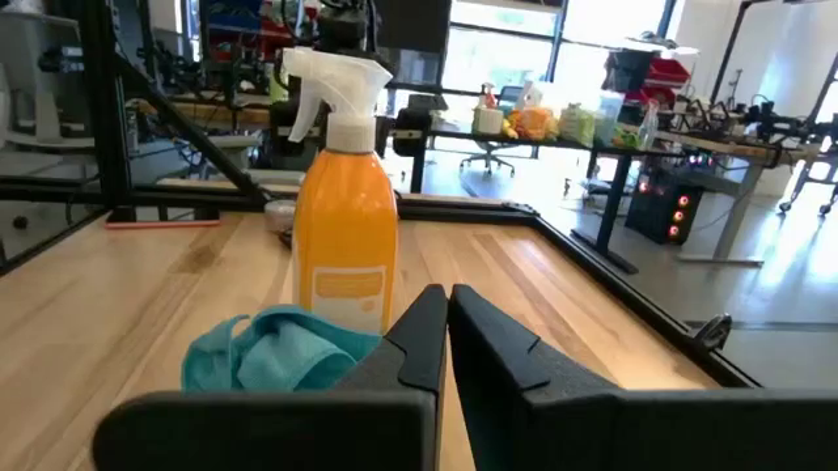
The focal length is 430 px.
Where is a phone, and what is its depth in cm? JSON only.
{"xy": [128, 217], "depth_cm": 64.0}
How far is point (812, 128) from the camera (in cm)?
274.3
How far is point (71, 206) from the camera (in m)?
0.68
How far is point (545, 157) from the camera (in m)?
5.08
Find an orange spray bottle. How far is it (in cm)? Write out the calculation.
Pixel: (345, 216)
Endpoints: (300, 191), (390, 187)
Size in pixels = √((390 − 300)² + (191 − 187)²) = 90 px
Actual size ≈ 5.6 cm
Depth = focal length × actual size / size in pixels = 430 × 5.6 / 90 = 26.8 cm
